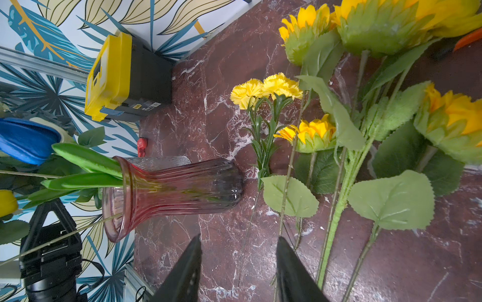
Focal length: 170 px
Toward the broad leaf near (350, 139), the tall yellow sunflower near (302, 30) must move in the image in this vertical direction: down.
From the camera's view, the green stem near (375, 231) is located, with respect to the hand, on the right.
Horizontal side of the broad leaf near (350, 139) where the fingertips appear: left
Measured along the camera's axes, the move that sends the green stem near (375, 231) to where the tall yellow sunflower near (302, 30) is comes to 8.1 cm to the left, 23.9 cm up and 2.1 cm forward.
